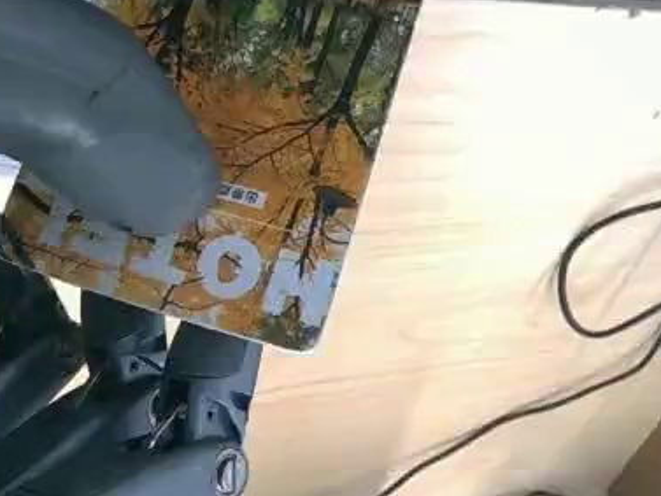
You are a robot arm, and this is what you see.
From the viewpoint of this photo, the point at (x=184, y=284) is 121 millimetres away.
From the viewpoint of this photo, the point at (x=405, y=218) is 375 millimetres away.
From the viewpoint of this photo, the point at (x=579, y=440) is 664 millimetres away.
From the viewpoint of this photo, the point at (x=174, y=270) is 122 millimetres away.
